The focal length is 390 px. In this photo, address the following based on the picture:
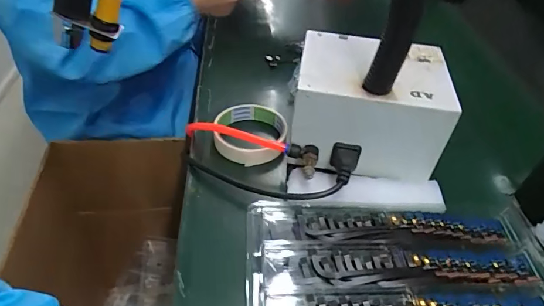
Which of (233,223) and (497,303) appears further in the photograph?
(233,223)

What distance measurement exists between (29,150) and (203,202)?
1.161 metres

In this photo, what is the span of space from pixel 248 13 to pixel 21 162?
106.5 centimetres

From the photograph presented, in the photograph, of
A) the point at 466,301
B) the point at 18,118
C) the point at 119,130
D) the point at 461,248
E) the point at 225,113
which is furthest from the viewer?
the point at 18,118

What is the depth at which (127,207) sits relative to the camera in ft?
2.727

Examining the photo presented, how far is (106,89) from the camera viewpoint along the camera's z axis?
68.8 centimetres

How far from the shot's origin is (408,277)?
33.0cm

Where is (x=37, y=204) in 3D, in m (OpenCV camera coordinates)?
(-0.481, 0.106, 0.801)

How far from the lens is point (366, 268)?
13.18 inches

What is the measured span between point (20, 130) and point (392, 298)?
4.329 feet

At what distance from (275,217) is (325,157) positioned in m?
0.091

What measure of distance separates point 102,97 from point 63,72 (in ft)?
0.646

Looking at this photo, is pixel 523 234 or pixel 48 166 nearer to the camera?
pixel 523 234

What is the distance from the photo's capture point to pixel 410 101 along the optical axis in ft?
1.179

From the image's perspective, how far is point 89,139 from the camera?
2.284 feet

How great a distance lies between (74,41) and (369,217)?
0.304 m

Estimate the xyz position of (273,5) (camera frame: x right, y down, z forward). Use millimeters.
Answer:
(3, -291, 769)

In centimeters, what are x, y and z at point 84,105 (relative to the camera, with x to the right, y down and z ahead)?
(-33.4, -8.5, 69.4)

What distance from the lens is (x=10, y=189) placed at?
135.8 cm

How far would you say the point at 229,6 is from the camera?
0.611m

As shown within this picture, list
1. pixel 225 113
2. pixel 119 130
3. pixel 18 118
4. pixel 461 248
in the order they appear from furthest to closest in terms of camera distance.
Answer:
1. pixel 18 118
2. pixel 119 130
3. pixel 225 113
4. pixel 461 248

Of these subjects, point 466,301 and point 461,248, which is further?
point 461,248

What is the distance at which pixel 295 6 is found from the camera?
78.3 centimetres
